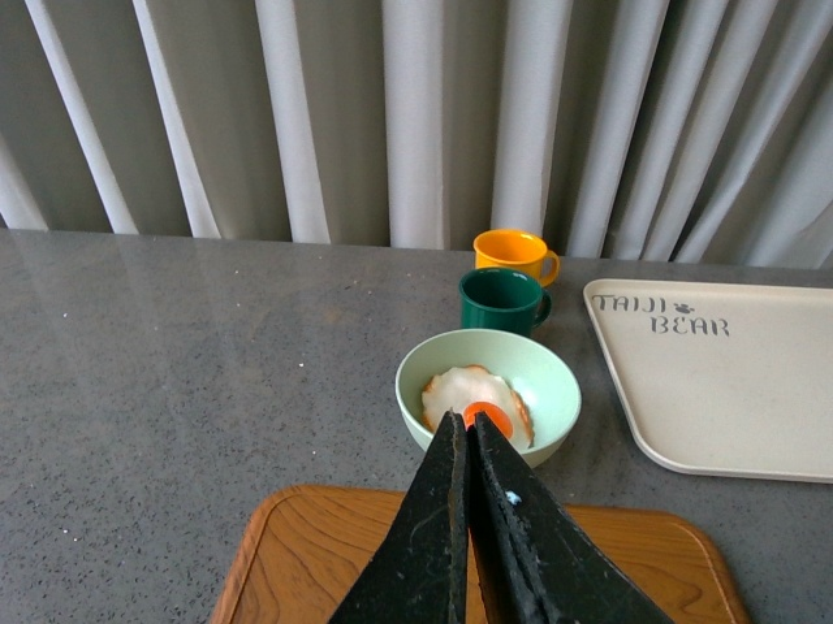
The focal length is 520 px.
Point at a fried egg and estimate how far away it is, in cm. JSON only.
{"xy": [466, 390], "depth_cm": 40.7}
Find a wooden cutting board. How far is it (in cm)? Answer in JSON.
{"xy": [310, 538], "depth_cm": 31.7}
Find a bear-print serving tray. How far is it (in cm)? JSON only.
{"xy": [721, 367], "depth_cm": 47.9}
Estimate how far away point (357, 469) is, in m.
0.377
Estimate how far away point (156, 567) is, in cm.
31.3
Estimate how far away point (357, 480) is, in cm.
37.0
